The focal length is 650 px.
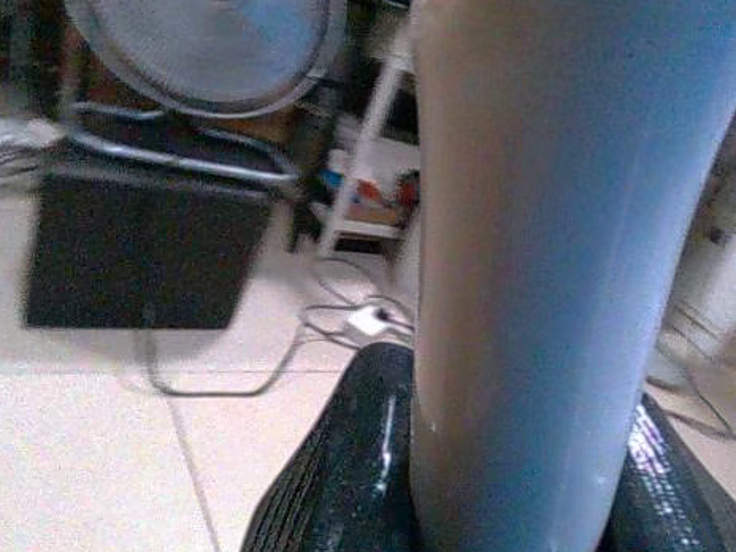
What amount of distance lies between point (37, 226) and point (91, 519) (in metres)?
0.414

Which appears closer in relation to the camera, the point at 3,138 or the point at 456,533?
the point at 456,533

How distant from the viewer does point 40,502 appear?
2.679ft

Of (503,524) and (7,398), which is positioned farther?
(7,398)

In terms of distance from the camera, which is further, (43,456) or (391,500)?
(43,456)

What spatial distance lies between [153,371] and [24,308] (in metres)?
0.207

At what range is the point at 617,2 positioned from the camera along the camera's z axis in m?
0.045

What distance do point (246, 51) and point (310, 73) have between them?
10.9cm

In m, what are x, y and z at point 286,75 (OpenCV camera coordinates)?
(-0.131, -0.324, 1.088)

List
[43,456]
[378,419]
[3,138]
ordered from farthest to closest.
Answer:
[3,138] > [43,456] > [378,419]

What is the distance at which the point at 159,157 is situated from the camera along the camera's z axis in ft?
3.409

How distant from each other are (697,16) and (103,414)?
1.009 meters

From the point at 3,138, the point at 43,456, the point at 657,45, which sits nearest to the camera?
the point at 657,45

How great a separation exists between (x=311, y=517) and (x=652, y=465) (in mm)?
35

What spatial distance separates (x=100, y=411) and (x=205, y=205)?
1.137ft

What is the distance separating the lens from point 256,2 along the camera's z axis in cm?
104.4

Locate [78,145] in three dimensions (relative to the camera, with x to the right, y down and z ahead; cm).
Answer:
(-42.3, -19.0, 99.8)

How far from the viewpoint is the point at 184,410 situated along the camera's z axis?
1.004 m

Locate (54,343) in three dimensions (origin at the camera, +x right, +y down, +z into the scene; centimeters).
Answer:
(-47.6, 10.6, 102.1)

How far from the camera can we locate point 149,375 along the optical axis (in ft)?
3.395

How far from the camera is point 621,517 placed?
0.057 meters

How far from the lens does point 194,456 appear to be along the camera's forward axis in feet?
3.089

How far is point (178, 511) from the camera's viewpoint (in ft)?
2.838
